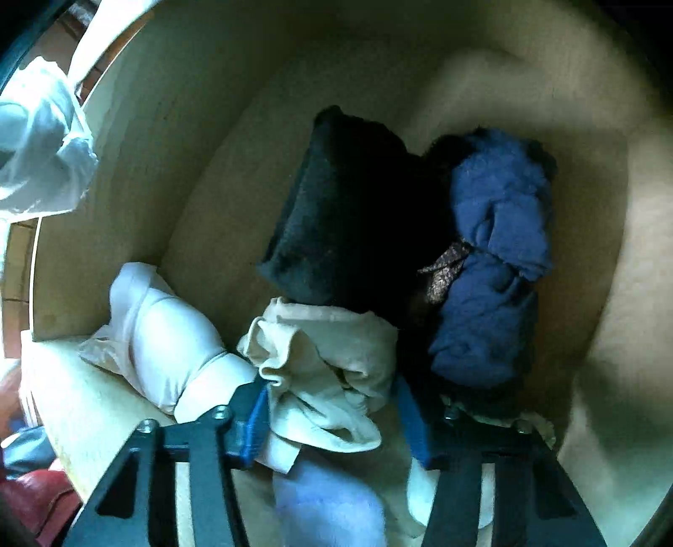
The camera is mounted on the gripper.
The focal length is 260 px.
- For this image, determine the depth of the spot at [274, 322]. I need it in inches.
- 3.5in.
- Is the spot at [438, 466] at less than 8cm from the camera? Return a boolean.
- true
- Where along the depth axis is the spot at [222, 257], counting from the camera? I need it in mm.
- About 174mm.
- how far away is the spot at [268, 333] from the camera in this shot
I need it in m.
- About 0.090m.
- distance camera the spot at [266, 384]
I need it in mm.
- Roughly 87mm from the viewpoint.
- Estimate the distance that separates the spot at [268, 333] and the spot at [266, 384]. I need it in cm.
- Just about 1.9cm.
